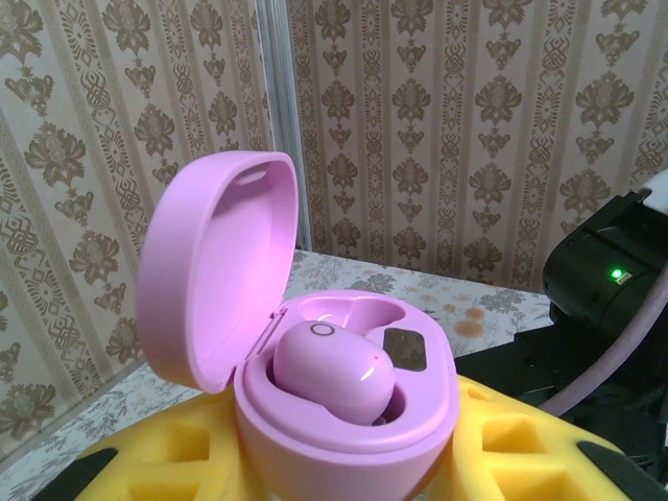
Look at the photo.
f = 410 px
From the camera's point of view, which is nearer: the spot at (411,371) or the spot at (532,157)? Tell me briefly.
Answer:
the spot at (411,371)
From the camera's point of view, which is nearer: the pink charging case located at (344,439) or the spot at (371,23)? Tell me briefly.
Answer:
the pink charging case located at (344,439)
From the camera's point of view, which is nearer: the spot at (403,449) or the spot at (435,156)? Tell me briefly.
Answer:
the spot at (403,449)
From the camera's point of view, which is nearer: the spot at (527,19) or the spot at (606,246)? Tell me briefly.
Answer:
the spot at (606,246)
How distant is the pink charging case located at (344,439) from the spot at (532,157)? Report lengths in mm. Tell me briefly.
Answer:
About 673 millimeters apart.
